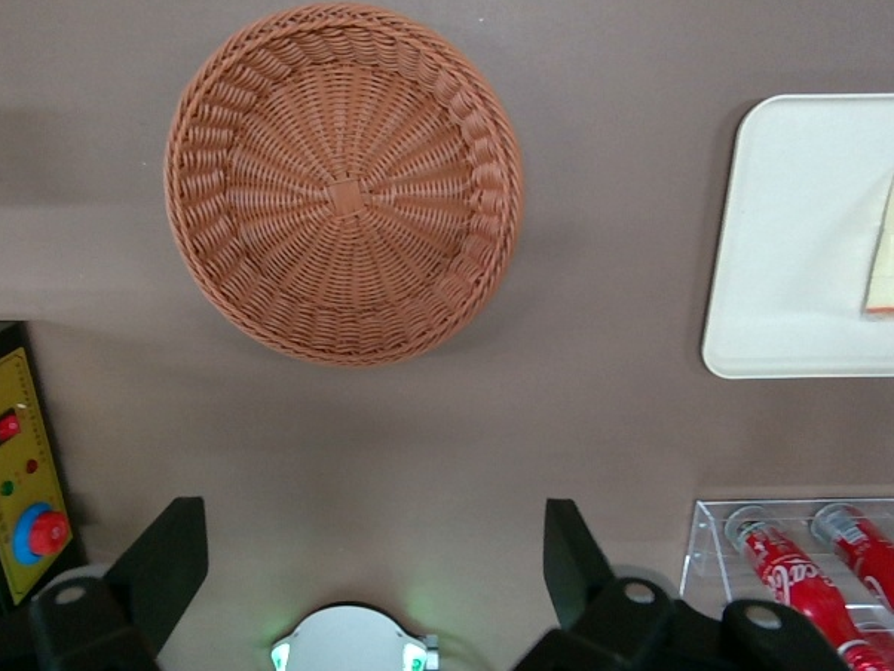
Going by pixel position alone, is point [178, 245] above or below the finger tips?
above
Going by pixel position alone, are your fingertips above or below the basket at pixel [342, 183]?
below
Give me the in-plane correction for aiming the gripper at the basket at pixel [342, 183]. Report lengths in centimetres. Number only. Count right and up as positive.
(-6, 12)
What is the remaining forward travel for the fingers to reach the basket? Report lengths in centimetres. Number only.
36
